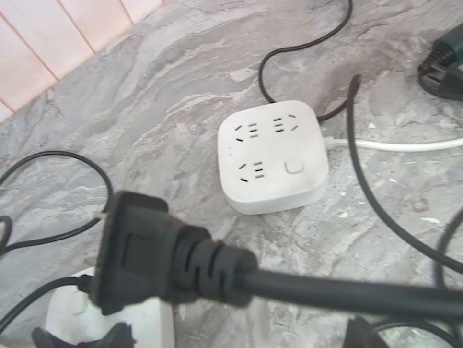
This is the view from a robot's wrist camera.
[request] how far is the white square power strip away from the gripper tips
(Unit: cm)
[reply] approximately 19.2 cm
